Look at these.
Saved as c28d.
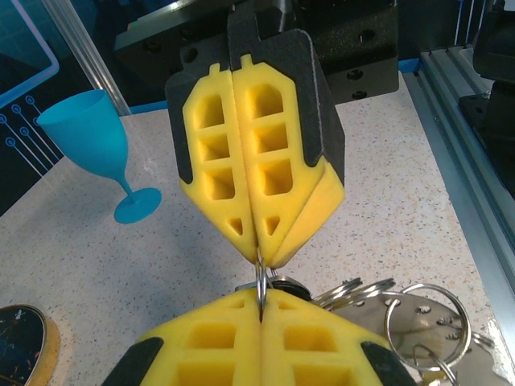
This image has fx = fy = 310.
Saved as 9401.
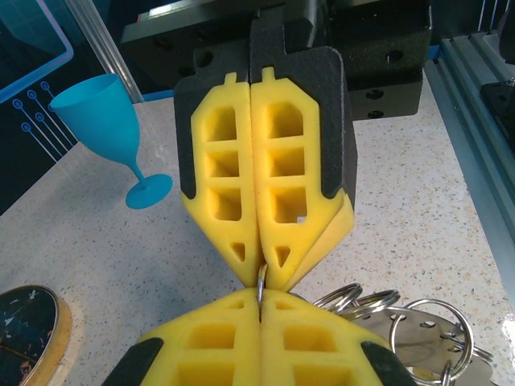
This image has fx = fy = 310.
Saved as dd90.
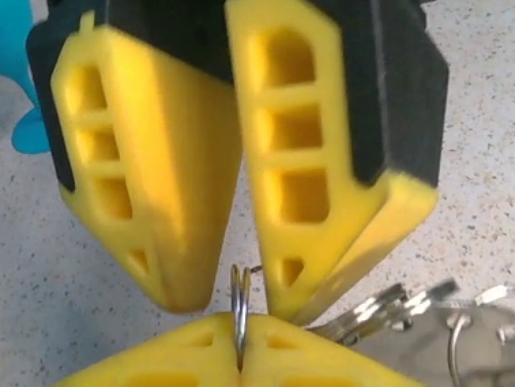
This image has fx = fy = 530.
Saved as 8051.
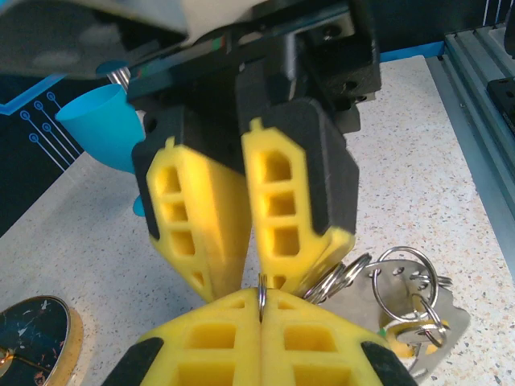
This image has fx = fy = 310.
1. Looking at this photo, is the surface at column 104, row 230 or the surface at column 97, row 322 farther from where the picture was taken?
the surface at column 104, row 230
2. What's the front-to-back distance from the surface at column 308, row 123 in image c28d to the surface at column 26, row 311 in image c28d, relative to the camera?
approx. 0.25m
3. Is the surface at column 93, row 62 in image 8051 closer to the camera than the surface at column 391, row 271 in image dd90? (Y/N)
Y
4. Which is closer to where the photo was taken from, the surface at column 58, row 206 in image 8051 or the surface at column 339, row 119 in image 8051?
the surface at column 339, row 119 in image 8051
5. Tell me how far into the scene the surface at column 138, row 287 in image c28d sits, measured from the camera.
approx. 0.35m
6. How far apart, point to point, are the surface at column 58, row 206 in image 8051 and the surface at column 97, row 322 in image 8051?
approx. 0.30m
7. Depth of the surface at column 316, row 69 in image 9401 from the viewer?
approx. 0.08m
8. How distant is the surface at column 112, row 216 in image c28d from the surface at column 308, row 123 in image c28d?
approx. 0.45m
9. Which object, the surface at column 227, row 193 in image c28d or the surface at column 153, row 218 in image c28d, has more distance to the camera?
the surface at column 153, row 218 in image c28d
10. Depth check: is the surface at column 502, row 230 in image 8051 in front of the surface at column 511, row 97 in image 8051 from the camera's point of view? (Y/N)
Y
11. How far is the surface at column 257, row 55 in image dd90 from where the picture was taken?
approx. 0.09m
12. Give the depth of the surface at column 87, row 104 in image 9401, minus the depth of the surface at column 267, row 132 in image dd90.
0.24m
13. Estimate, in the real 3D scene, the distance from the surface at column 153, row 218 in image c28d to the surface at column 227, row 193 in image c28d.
approx. 0.36m
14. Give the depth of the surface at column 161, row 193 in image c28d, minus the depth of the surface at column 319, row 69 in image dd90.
0.40m
